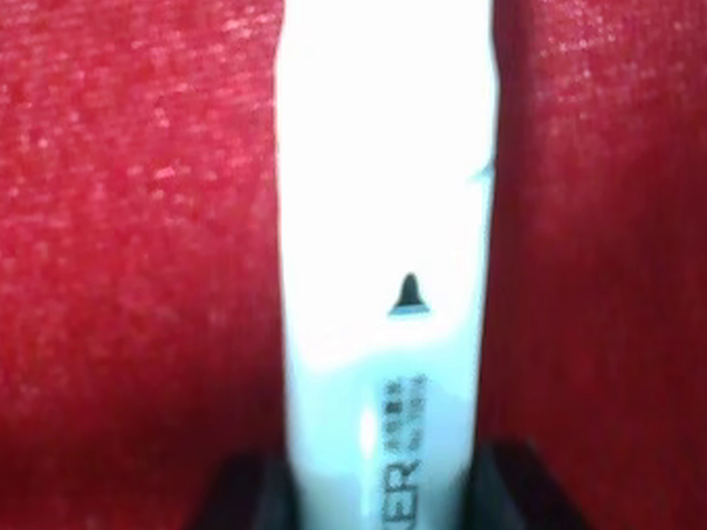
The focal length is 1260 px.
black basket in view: no
pixel of the pen: (393, 142)
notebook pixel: notebook not visible
